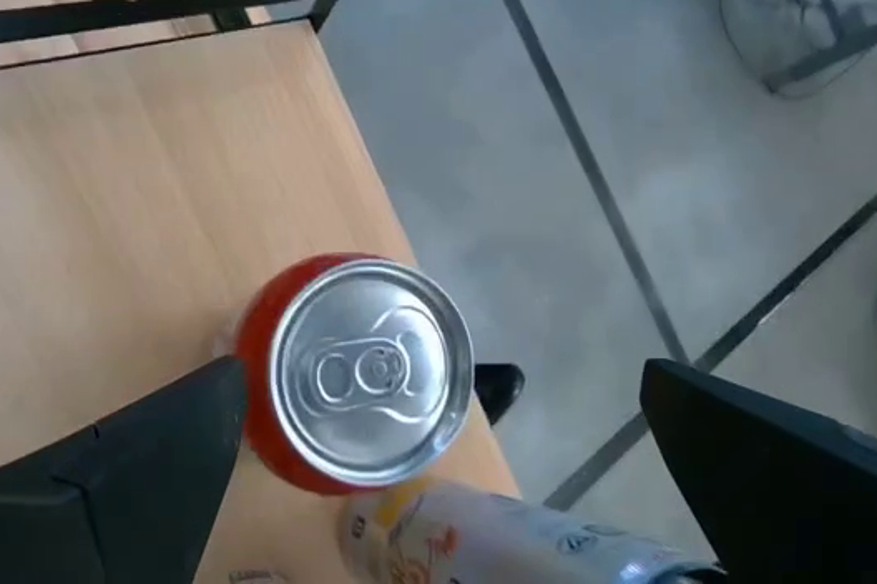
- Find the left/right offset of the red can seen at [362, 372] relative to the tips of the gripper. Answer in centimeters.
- left 2.1 centimeters
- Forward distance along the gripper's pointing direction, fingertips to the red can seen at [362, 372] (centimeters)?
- 1.6 centimeters
